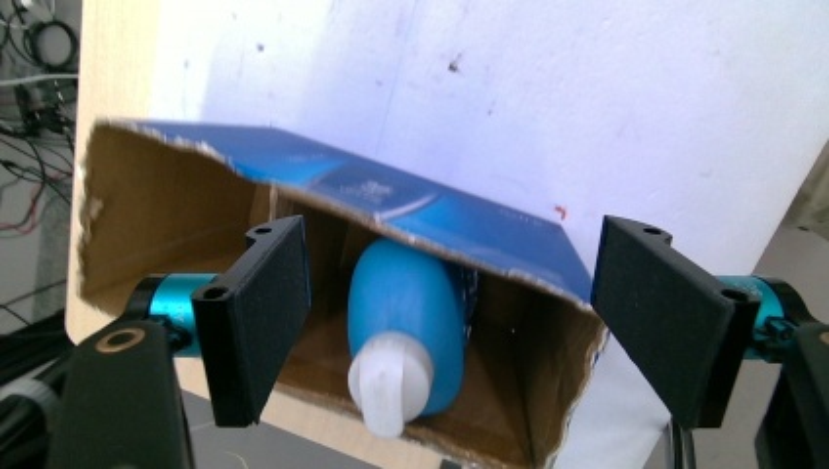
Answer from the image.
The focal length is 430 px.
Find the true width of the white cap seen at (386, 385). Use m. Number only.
0.033
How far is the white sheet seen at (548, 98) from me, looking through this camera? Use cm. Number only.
30.9
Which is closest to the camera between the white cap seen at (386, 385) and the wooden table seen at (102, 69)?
white cap
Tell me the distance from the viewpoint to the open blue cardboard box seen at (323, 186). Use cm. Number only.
20.1
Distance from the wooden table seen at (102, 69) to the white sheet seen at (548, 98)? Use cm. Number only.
38.8
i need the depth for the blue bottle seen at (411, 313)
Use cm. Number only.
18.4
